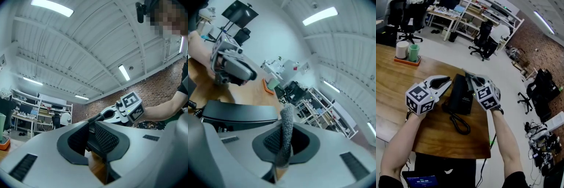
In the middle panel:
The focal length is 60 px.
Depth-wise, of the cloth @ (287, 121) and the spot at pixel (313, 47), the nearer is the cloth @ (287, 121).
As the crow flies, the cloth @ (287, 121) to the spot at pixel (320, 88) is 4.42 meters.
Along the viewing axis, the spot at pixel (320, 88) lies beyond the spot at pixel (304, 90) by 1.88 meters.
